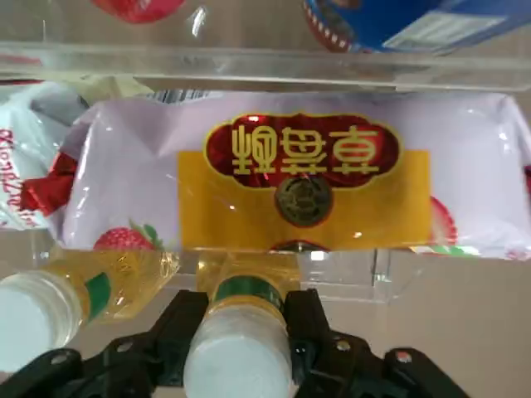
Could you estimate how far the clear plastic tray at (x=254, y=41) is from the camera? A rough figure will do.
10 inches

